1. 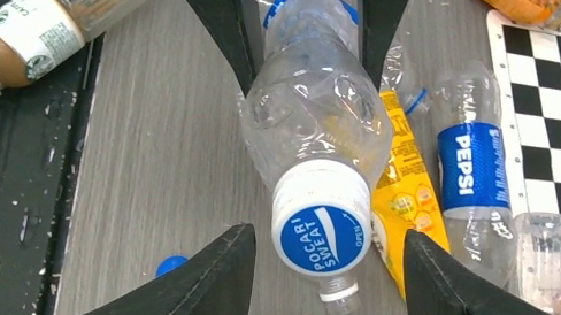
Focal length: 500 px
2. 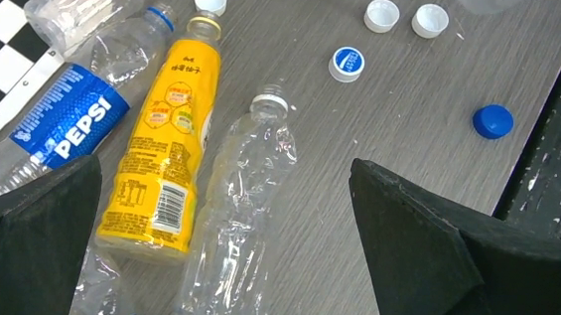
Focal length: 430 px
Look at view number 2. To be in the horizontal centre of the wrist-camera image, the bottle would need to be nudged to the right.
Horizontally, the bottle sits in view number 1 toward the left.
